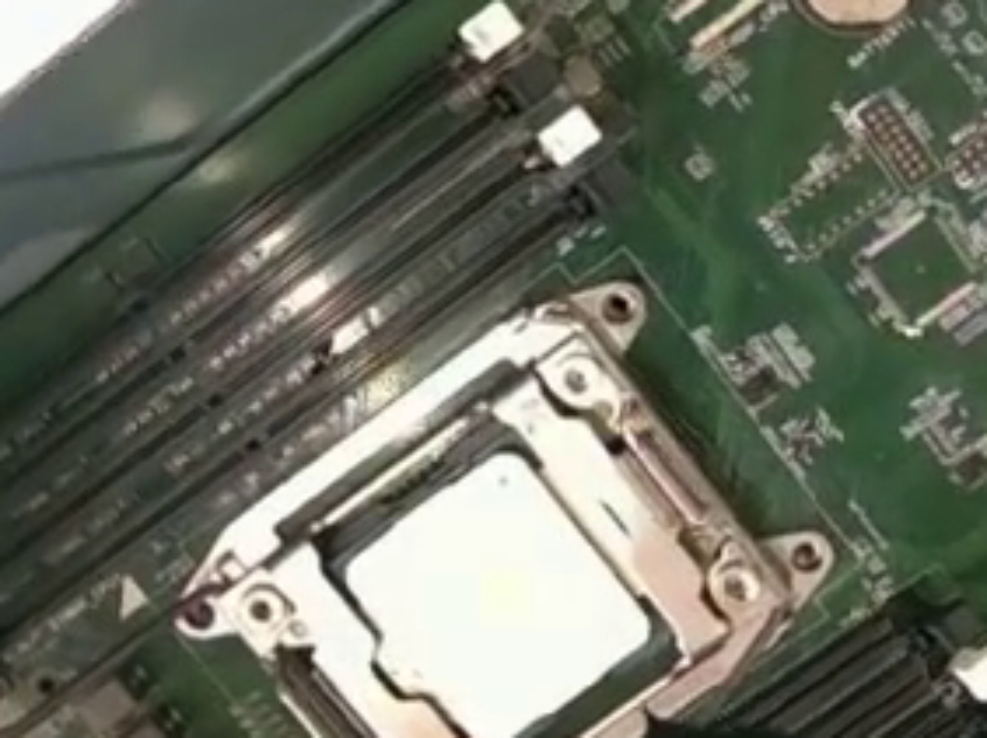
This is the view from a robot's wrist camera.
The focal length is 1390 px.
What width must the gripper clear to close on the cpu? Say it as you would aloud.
Four centimetres
